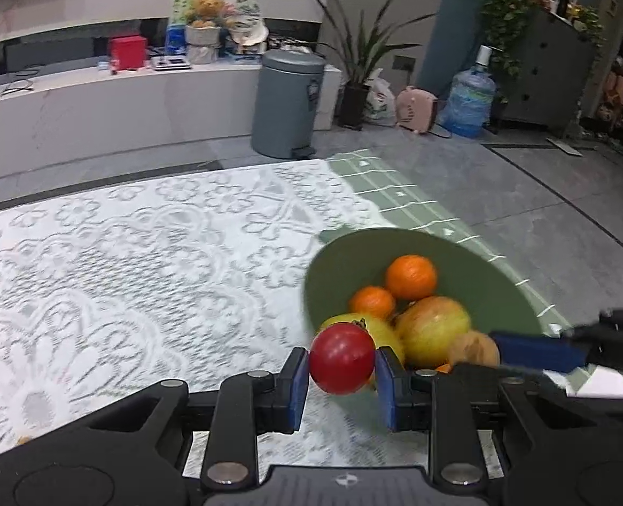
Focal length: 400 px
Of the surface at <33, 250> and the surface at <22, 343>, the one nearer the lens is the surface at <22, 343>.
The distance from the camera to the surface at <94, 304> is 13 in.
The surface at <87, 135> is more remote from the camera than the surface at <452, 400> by 48 in.
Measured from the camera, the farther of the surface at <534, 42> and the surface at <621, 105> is the surface at <621, 105>.
